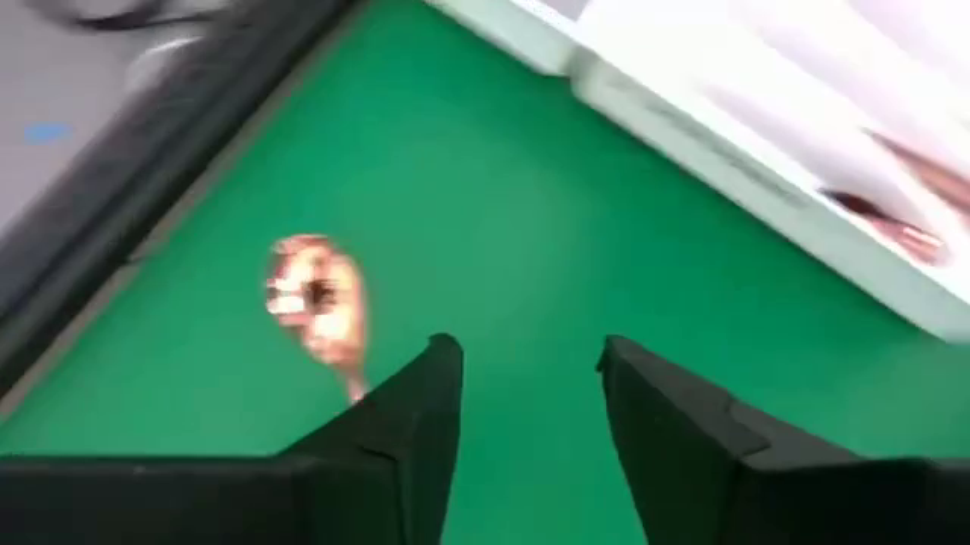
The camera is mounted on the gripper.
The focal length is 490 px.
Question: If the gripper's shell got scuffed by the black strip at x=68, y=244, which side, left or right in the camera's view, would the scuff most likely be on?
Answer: Left

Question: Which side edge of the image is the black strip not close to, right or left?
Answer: Right

